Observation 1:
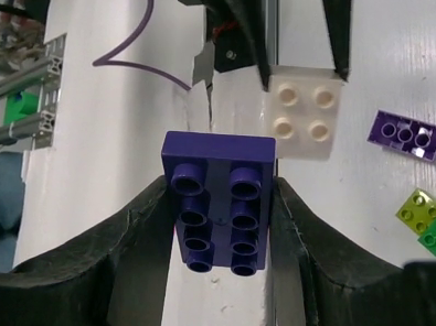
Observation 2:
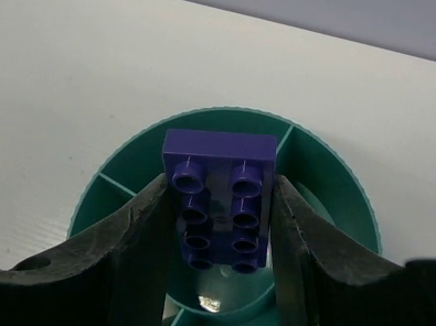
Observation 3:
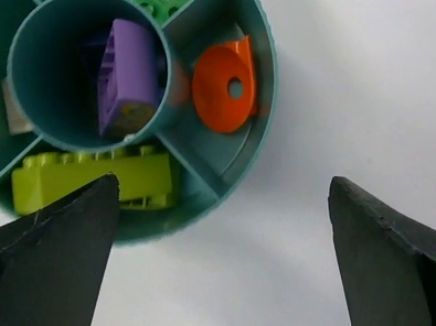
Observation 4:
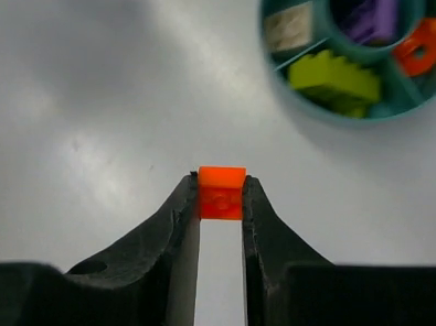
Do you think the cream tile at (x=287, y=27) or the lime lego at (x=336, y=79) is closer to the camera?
lime lego
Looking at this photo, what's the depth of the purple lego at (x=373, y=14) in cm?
27.6
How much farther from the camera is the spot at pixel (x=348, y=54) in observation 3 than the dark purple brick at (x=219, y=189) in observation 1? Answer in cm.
15.0
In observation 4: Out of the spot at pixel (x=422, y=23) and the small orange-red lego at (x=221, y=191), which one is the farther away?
spot at pixel (x=422, y=23)
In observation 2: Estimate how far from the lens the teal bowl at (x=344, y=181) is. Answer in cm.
21.6
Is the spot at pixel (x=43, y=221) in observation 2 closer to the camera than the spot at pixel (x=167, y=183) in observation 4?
yes
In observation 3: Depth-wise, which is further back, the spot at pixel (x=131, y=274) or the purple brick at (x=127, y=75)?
spot at pixel (x=131, y=274)
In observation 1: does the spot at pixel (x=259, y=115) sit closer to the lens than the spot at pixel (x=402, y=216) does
no
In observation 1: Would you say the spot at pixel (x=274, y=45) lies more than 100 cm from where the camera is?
no
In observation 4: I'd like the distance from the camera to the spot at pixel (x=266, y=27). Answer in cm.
32.5
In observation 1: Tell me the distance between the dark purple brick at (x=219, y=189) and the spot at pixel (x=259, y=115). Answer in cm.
39.2
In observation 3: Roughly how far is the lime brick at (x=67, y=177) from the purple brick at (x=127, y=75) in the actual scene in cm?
5.2
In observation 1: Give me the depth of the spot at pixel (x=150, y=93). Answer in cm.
67.6
